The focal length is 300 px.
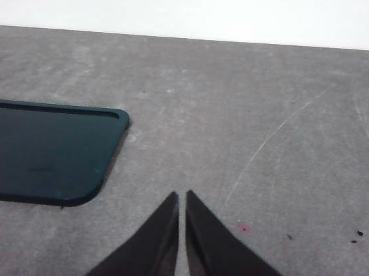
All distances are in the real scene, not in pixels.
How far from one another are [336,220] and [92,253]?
0.208 meters

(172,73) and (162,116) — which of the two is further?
(172,73)

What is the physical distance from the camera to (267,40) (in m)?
0.683

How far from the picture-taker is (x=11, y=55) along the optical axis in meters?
0.553

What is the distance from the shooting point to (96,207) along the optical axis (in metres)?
0.268

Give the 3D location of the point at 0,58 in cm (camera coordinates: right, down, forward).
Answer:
(-33.2, -14.4, 53.8)

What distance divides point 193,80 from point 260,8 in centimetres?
27.5

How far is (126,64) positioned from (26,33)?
293 millimetres

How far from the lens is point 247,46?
2.207ft

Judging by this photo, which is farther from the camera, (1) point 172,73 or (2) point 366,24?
(2) point 366,24

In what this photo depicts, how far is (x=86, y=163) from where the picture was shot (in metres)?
0.310

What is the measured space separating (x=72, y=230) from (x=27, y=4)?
630 millimetres

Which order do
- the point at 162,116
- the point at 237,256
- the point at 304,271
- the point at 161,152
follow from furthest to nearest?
the point at 162,116 → the point at 161,152 → the point at 304,271 → the point at 237,256

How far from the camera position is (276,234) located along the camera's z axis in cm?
25.5

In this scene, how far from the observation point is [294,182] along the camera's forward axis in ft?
1.013

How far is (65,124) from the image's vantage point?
36.7cm

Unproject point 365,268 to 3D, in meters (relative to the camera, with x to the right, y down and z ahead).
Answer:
(0.137, 0.099, 0.233)
